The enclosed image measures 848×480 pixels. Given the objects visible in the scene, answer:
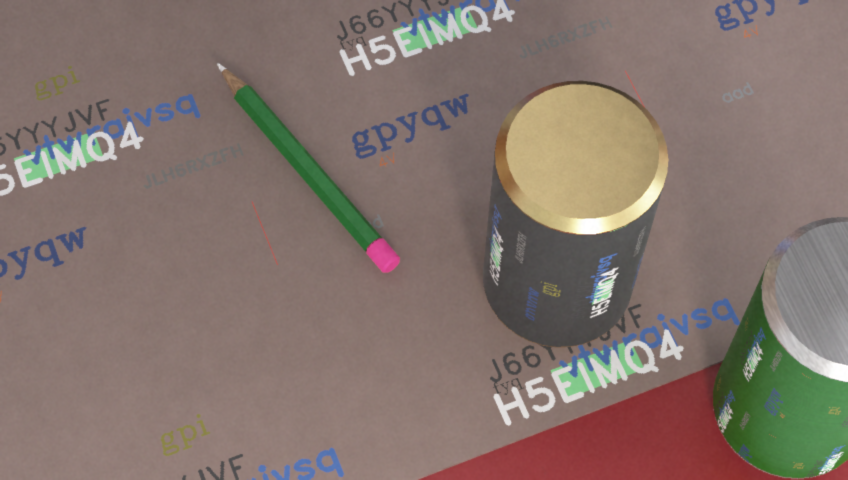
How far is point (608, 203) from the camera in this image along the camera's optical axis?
650 millimetres

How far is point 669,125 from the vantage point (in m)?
0.804

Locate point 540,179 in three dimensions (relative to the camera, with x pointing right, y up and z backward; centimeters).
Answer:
(4.4, 2.3, -65.4)

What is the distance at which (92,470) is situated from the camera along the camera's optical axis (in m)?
0.731

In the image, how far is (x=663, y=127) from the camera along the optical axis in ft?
2.638

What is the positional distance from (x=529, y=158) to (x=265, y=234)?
16.6 cm

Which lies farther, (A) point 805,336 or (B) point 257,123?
(B) point 257,123

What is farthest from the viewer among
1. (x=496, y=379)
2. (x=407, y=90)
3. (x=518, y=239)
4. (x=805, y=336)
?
(x=407, y=90)

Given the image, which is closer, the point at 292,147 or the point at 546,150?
the point at 546,150

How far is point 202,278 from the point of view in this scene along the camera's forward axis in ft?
2.523

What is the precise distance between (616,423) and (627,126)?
146 millimetres

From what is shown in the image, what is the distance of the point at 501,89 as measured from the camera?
81.2cm

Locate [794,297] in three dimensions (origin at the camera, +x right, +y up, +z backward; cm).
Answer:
(13.5, -2.1, -63.5)

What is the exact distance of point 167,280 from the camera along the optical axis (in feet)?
2.522

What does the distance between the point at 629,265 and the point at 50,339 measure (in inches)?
9.97

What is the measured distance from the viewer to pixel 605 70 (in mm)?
817

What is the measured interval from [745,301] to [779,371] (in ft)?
0.402
